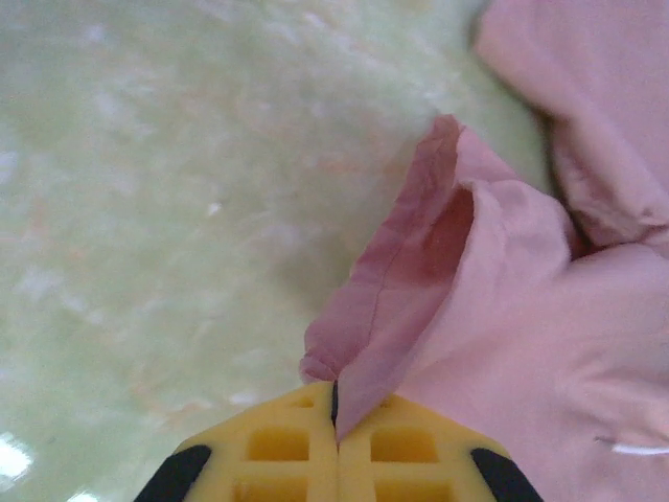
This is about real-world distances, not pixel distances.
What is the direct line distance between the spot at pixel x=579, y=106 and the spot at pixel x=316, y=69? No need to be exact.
21 centimetres
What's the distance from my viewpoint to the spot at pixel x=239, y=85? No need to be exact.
25 centimetres
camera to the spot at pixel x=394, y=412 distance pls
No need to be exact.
7 centimetres
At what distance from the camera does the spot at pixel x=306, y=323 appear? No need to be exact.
25 centimetres
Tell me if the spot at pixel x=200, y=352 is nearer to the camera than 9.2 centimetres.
No
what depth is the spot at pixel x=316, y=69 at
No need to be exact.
28 centimetres
